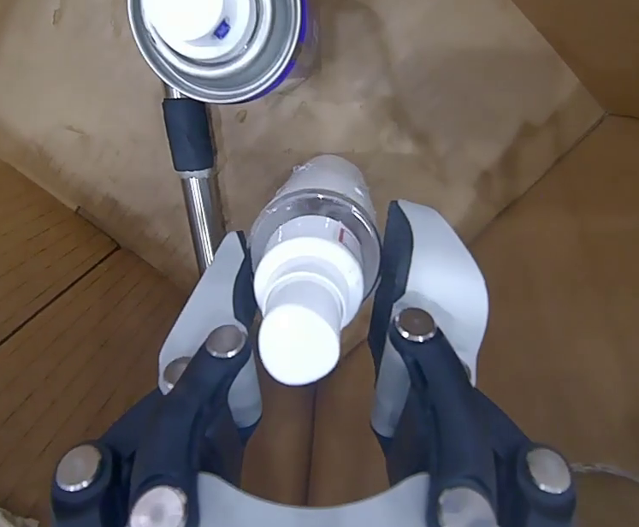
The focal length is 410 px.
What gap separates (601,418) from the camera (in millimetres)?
117

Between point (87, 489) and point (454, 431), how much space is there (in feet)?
0.19

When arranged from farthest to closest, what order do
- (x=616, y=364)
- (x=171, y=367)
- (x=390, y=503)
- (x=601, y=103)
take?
1. (x=601, y=103)
2. (x=616, y=364)
3. (x=171, y=367)
4. (x=390, y=503)

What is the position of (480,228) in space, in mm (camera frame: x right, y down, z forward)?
(86, -16, 218)

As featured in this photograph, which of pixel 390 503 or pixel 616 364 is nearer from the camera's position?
pixel 390 503

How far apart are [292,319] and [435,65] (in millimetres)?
158

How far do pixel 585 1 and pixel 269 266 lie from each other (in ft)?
0.46

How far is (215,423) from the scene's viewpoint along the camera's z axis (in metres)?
0.08

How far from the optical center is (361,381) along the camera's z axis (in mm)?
231

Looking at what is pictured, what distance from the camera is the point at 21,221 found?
20.0 centimetres

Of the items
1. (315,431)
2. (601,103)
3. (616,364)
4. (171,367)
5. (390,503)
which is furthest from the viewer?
(315,431)

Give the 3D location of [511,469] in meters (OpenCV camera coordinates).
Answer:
(0.031, 0.034, 0.069)

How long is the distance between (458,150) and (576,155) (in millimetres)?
58

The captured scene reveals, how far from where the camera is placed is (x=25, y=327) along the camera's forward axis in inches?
6.70

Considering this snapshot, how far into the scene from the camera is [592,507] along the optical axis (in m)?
0.11

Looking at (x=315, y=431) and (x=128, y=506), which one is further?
(x=315, y=431)

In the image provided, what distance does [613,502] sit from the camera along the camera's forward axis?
4.09 inches

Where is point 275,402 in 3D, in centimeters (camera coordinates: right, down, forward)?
(-2.4, 7.6, 23.6)

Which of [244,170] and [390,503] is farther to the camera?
[244,170]

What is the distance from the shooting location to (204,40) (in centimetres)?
9.1

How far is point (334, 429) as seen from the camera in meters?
0.23

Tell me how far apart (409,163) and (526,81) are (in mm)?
68

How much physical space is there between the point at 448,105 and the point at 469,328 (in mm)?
136
